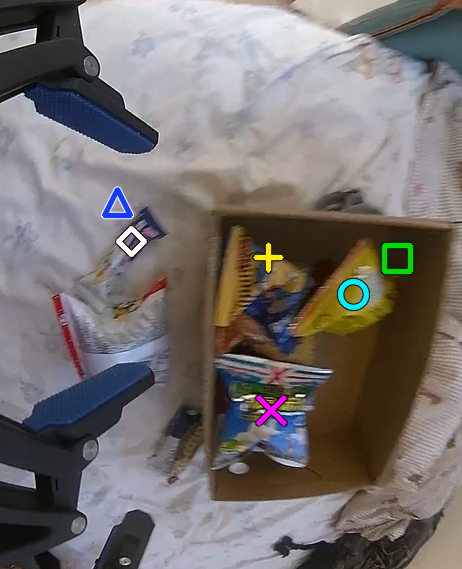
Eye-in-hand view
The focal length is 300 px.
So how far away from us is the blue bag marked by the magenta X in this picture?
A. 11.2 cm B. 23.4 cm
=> B
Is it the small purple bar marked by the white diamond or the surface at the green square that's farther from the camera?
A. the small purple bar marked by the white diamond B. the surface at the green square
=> B
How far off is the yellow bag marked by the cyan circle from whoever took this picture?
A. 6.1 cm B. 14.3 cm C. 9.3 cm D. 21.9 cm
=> D
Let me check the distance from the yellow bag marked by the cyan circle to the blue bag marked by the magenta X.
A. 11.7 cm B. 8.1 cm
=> A
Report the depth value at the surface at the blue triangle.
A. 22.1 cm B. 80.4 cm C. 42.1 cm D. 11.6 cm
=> A
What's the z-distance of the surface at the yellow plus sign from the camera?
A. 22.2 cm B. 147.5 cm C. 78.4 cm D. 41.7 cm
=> A
